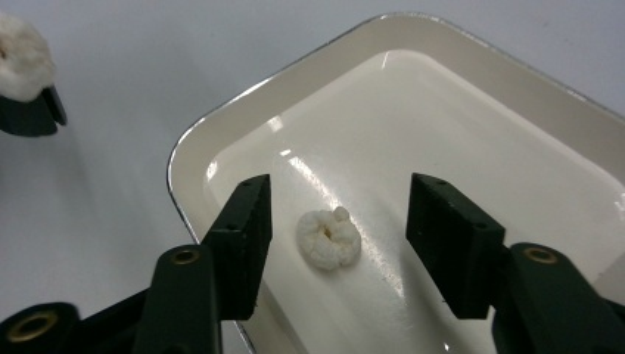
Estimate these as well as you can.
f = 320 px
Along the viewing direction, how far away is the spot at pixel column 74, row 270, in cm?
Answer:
13.6 centimetres.
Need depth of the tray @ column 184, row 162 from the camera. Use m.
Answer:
0.140 metres.
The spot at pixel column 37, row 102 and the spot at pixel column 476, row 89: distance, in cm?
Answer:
17.0 centimetres.
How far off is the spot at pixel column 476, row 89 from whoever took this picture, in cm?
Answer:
15.2 centimetres.
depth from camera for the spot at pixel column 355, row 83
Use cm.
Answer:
16.7 centimetres.
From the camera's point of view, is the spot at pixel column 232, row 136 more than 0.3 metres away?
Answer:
Nope.
